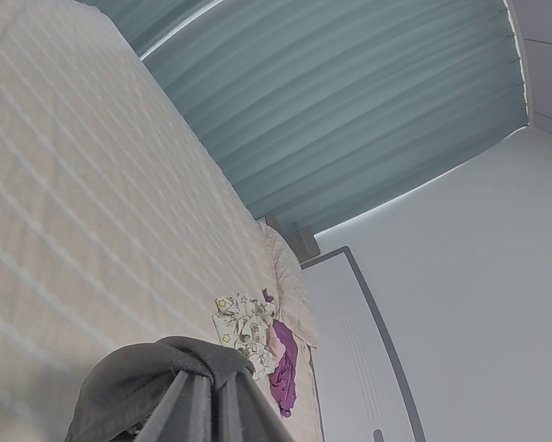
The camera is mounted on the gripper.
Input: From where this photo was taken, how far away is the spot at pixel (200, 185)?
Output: It's 102.0 centimeters away.
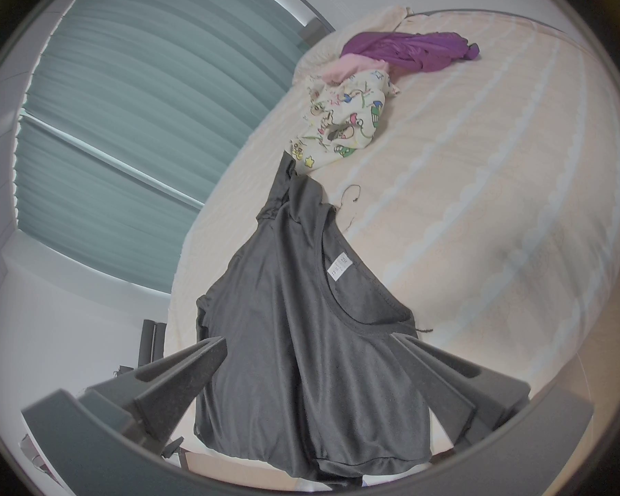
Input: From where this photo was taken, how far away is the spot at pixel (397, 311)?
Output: It's 15.2 centimeters away.
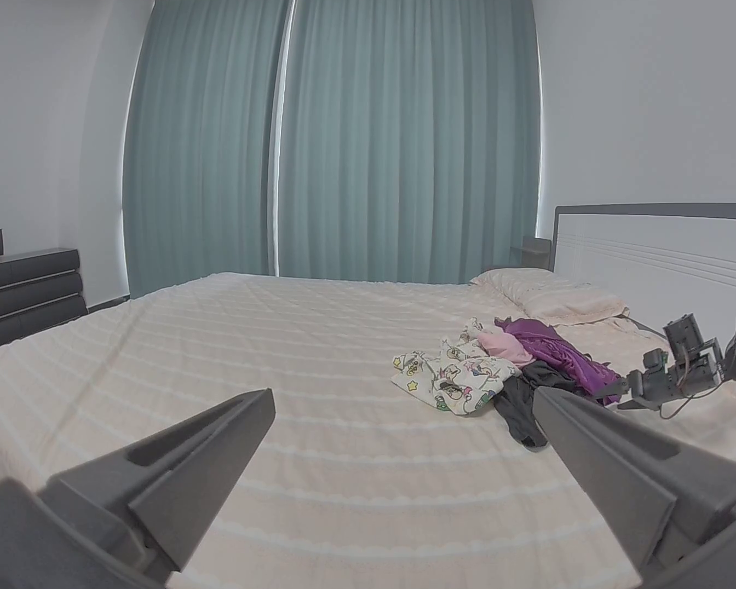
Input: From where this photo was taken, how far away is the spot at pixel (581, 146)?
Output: It's 105.0 centimeters away.
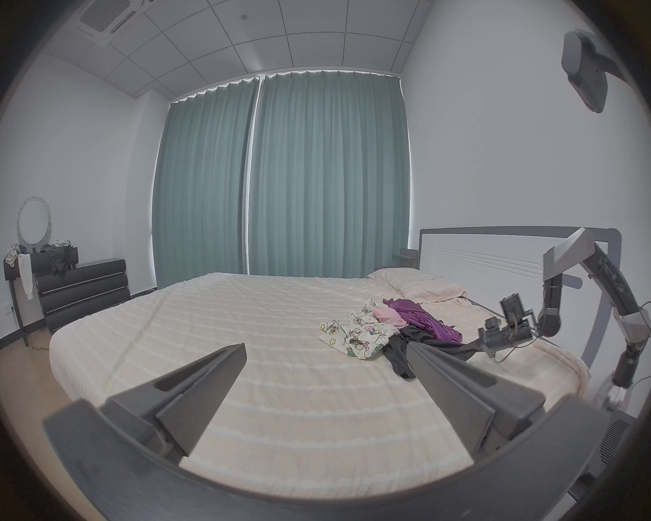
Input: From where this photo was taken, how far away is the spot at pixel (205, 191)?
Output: It's 177.9 centimeters away.
